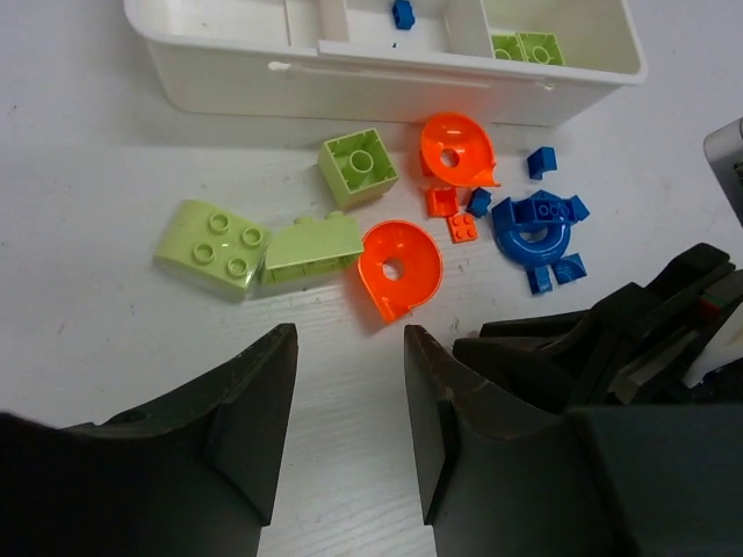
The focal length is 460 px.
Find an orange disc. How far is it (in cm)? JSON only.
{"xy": [401, 244], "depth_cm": 24.5}
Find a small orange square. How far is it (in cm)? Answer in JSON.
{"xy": [462, 229], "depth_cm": 27.1}
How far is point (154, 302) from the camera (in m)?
0.212
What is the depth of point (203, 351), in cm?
21.4
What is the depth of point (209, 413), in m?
0.076
